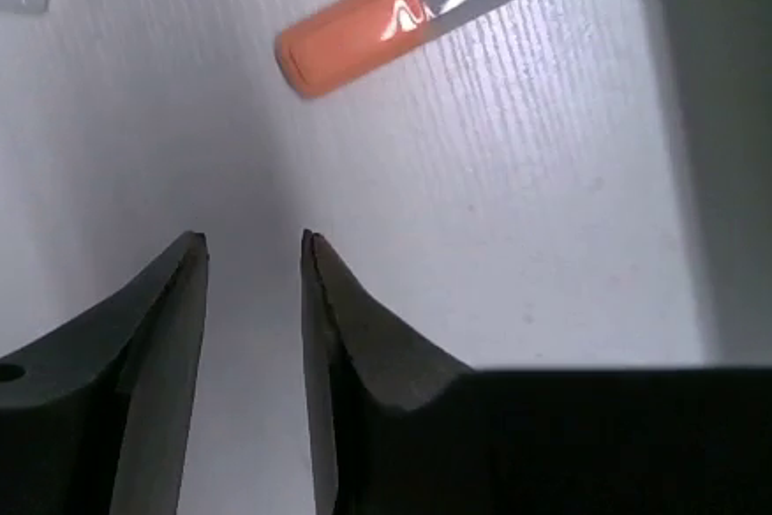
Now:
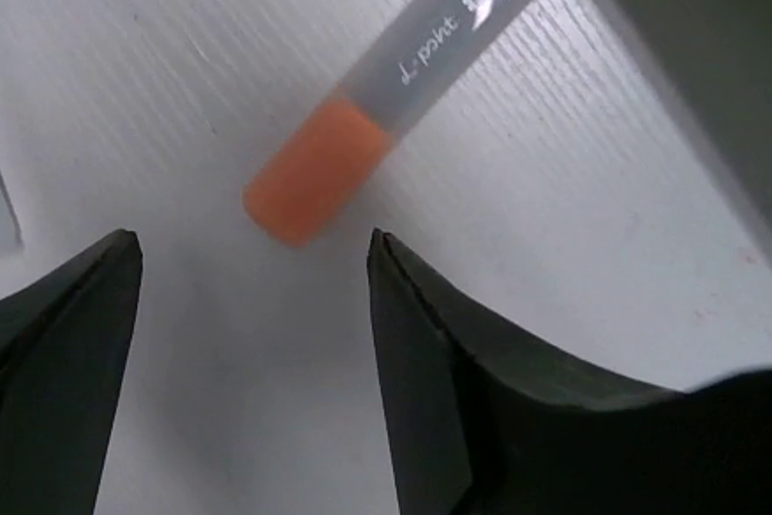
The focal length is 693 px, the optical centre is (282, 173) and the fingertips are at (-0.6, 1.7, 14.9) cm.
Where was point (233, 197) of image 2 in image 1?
[266, 36]
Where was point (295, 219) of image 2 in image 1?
[315, 74]
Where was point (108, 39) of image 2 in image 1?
out of view
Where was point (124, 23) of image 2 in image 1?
out of view
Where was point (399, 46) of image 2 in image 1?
out of view
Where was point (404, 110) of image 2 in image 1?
[456, 9]
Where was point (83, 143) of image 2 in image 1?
out of view
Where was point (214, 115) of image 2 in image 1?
out of view
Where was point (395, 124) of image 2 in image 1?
[443, 18]
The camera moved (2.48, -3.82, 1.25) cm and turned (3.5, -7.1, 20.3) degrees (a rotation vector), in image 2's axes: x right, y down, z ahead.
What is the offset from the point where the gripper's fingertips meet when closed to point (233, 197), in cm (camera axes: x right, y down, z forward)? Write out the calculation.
In image 1: (266, 36)
Lens distortion: small
Corrected for the turn = (266, 36) rotated by (-3.5, 7.1, -20.3) degrees = (311, 78)
Disparity in y = 78 - 197 = -119 px
Pixels from centre = 78 - 173 = -95 px
Depth = (focal length * move down - pixels from centre * move ahead) / disparity = (693 * (-3.82) - (-95) * 1.25) / (-119) = (-2647.26 - (-118.75)) / (-119) = -2528.51 / (-119) = 21.2 cm
Right of the camera = (x - centre x) * depth / focal length = (233 - 282) * 21.2 / 693 = -1.5 cm
Down from the camera = (y - centre y) * depth / focal length = (197 - 173) * 21.2 / 693 = 0.7 cm
Offset = (right, down, depth) - fingertips = (-1.5, 0.7, 21.2) - (-0.6, 1.7, 14.9) = (-0.9, -1.0, 6.3) cm
Between the fingers? no
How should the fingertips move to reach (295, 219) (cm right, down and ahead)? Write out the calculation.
In image 1: (315, 74)
Lens distortion: small
Corrected for the turn = (315, 74) rotated by (-3.5, 7.1, -20.3) degrees = (370, 95)
Disparity in y = 95 - 219 = -124 px
Pixels from centre = 95 - 173 = -78 px
Depth = (focal length * move down - pixels from centre * move ahead) / disparity = (693 * (-3.82) - (-78) * 1.25) / (-124) = (-2647.26 - (-97.5)) / (-124) = -2549.76 / (-124) = 20.6 cm
Right of the camera = (x - centre x) * depth / focal length = (295 - 282) * 20.6 / 693 = 0.4 cm
Down from the camera = (y - centre y) * depth / focal length = (219 - 173) * 20.6 / 693 = 1.4 cm
Offset = (right, down, depth) - fingertips = (0.4, 1.4, 20.6) - (-0.6, 1.7, 14.9) = (1.0, -0.3, 5.7) cm
Between the fingers? no
